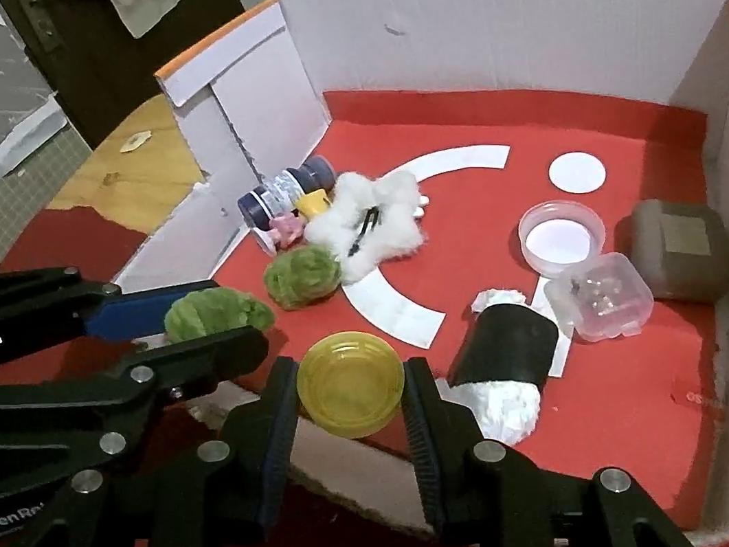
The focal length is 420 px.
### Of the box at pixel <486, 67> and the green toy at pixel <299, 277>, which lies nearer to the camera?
That would be the green toy.

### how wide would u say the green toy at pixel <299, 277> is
2.5 centimetres or so.

